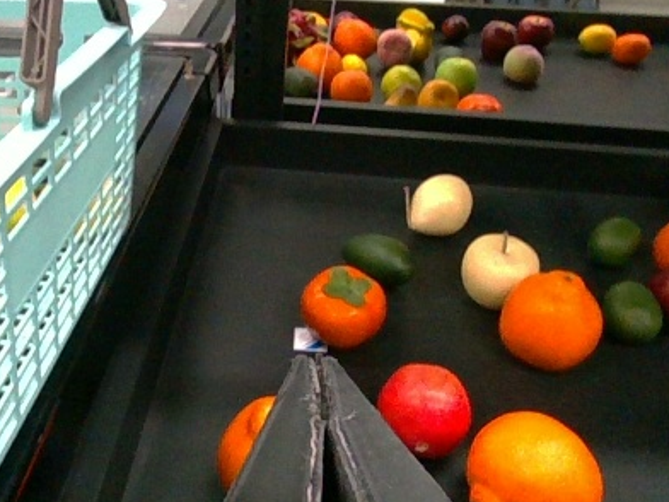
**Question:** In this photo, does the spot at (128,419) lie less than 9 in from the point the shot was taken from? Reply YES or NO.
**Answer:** NO.

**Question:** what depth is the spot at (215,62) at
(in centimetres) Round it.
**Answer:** Approximately 101 cm.

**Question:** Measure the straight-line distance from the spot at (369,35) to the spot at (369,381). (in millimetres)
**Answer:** Approximately 1031 mm.

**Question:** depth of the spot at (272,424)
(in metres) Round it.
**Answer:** Approximately 0.08 m.

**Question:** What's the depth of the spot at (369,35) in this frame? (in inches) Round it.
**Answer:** Approximately 59 in.

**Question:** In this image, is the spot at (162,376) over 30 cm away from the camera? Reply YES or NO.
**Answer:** YES.

